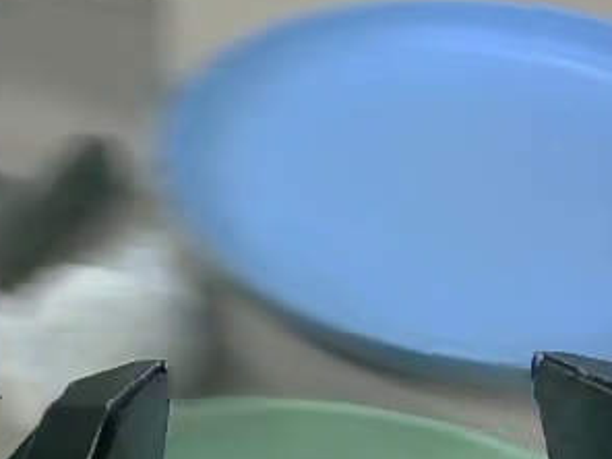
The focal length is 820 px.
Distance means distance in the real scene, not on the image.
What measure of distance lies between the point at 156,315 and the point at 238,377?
0.026 metres

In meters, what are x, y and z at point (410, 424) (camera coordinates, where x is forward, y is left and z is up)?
(0.179, -0.023, -0.043)

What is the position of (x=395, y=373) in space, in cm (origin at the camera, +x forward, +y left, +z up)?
(20.4, -2.2, -3.6)

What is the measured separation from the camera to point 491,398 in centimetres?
20.0

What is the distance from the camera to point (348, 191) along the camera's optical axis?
0.857 feet

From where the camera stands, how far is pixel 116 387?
0.084 metres

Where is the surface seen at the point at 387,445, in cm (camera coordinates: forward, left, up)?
(18.1, -1.8, -4.8)

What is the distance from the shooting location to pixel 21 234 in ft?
0.705

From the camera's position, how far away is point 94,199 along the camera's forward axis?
0.242 m

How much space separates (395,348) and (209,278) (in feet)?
0.200

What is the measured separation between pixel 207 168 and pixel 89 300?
0.069 meters

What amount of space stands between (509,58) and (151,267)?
0.173 meters

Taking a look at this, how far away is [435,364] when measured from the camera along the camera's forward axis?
194 millimetres

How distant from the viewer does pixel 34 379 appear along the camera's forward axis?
7.30 inches

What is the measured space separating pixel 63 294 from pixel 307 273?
6.6 cm

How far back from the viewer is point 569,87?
0.306 meters

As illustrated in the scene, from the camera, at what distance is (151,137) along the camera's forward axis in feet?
0.905
